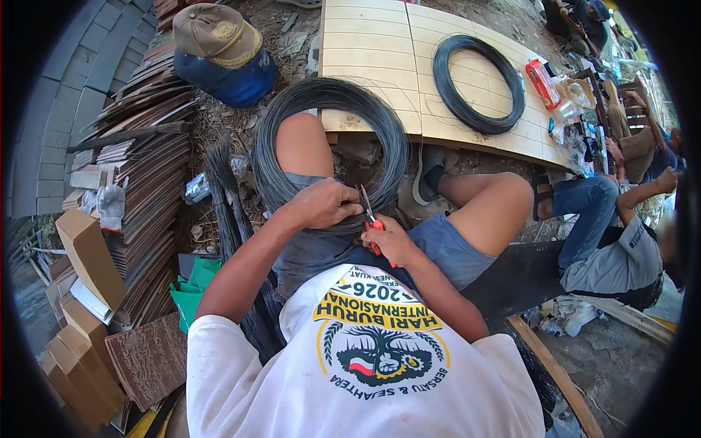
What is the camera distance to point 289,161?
414mm

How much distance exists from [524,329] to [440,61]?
1.10 m

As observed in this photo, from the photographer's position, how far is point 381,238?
15.62 inches

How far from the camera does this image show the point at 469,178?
0.49 metres

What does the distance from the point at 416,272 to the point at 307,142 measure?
0.33m

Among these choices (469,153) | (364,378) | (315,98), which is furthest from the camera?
(469,153)

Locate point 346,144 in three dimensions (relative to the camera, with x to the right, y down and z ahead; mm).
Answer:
(-7, -261, 715)

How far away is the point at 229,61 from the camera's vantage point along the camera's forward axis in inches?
15.69

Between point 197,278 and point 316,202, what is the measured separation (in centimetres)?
46.1

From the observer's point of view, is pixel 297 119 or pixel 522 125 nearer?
pixel 297 119

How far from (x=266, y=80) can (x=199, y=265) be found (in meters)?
0.67

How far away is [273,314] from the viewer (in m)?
0.57

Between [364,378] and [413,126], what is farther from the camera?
[413,126]

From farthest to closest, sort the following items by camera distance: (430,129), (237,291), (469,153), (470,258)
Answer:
1. (469,153)
2. (430,129)
3. (470,258)
4. (237,291)

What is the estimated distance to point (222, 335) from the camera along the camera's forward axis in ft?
0.82

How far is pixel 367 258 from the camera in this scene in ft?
1.65

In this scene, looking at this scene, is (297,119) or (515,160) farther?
(515,160)

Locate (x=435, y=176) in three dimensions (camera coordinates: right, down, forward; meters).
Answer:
(0.294, -0.161, 0.710)

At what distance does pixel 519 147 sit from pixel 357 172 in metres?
0.59

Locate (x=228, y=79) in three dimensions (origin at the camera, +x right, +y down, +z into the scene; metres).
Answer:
(-0.392, -0.466, 0.536)

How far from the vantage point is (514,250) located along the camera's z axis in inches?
26.33

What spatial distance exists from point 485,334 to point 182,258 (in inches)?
32.73

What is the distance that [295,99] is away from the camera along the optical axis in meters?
0.42
